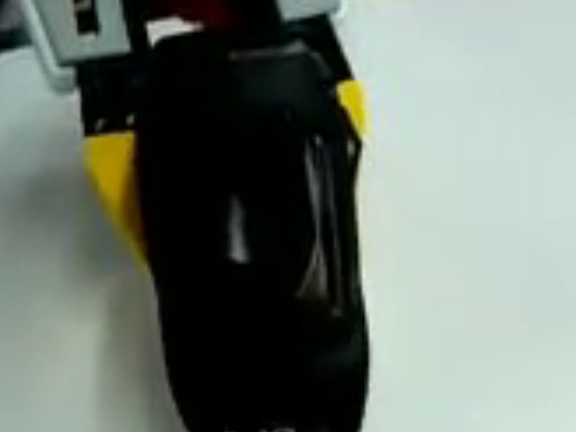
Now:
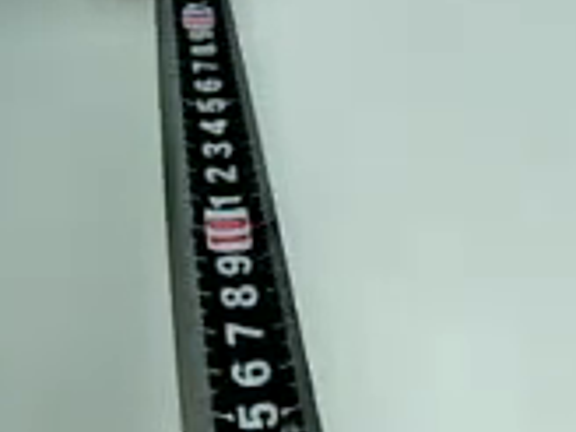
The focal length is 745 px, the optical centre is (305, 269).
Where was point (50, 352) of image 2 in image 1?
out of view
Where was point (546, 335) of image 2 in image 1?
out of view
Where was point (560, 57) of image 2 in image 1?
out of view
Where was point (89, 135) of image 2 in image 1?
out of view
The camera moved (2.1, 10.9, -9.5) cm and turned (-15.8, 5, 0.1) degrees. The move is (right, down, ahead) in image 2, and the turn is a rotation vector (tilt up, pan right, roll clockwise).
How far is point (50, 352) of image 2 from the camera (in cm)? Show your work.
In image 1: out of view, so can't triangulate
Estimated depth ≈ 16.6 cm
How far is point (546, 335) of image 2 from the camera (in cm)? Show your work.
In image 1: out of view, so can't triangulate
Estimated depth ≈ 16.9 cm
